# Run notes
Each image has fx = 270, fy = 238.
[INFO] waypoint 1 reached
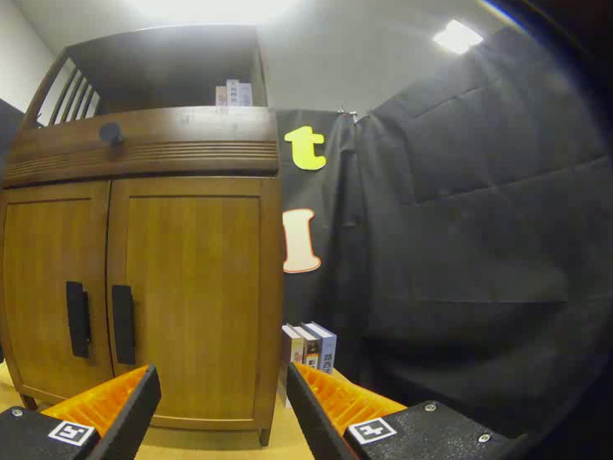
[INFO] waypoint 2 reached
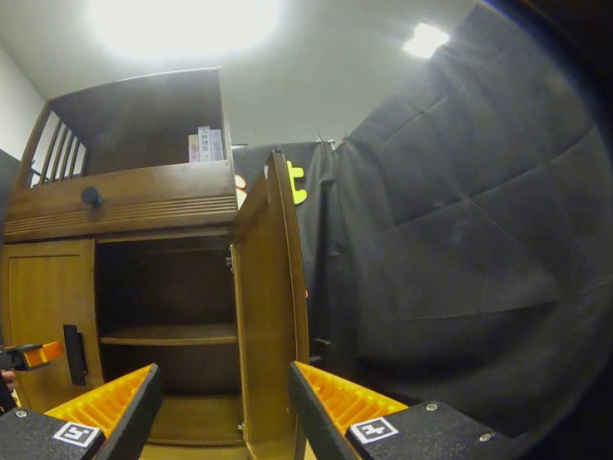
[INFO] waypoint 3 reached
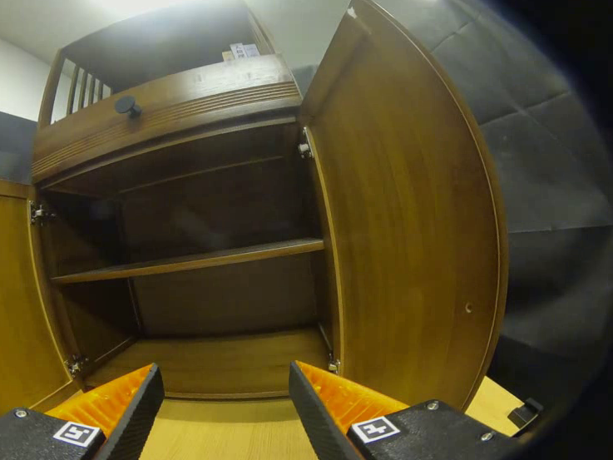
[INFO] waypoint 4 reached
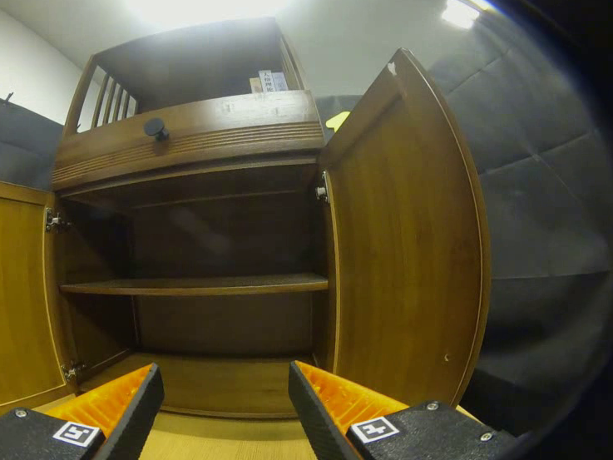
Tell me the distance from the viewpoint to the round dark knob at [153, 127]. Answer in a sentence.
It's 0.383 metres away.
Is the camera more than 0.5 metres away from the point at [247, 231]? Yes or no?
Yes.
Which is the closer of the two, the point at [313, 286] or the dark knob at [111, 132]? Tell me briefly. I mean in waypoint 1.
the dark knob at [111, 132]
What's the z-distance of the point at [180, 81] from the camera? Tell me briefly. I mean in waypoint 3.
0.372 metres from the camera.
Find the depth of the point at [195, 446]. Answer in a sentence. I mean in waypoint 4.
It's 0.313 metres away.
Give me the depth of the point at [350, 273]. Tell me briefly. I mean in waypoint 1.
Depth: 1.175 metres.
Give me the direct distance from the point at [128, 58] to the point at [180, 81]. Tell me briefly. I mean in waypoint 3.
About 0.555 metres, straight-line.
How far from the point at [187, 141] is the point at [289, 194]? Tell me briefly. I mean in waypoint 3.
Somewhere around 0.386 metres.
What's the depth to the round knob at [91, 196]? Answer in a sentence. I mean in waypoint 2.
It's roughly 0.375 metres from the lens.
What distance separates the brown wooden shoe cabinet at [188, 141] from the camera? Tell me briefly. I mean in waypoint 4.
Maybe 0.420 metres.
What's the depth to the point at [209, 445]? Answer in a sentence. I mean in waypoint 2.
The camera is 0.341 metres from the point at [209, 445].
